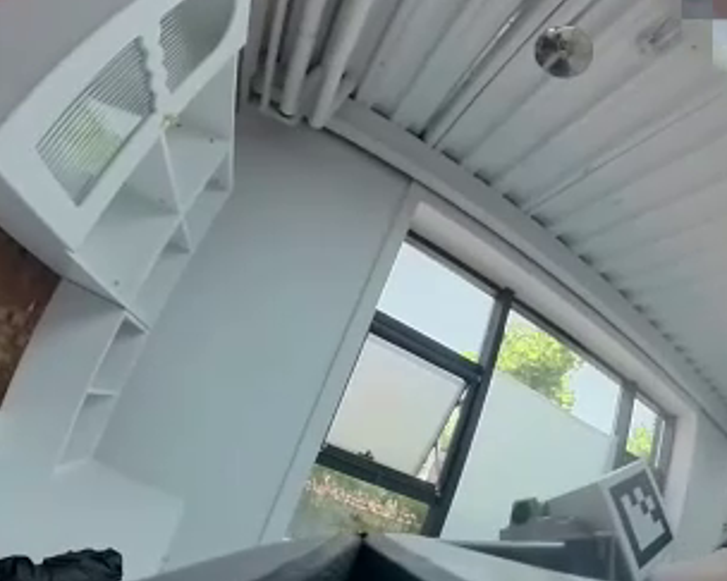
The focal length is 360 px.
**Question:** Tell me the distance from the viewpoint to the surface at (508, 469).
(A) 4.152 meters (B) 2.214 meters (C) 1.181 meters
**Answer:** B

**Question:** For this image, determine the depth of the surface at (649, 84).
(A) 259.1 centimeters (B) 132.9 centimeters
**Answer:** B

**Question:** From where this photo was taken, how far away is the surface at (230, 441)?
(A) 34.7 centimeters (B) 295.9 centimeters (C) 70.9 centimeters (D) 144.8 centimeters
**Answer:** D

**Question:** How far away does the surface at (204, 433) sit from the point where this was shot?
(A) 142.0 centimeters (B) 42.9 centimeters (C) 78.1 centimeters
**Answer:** A

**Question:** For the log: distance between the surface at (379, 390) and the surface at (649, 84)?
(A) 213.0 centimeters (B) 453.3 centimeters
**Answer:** A

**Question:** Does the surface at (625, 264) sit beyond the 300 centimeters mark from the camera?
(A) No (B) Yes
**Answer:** A

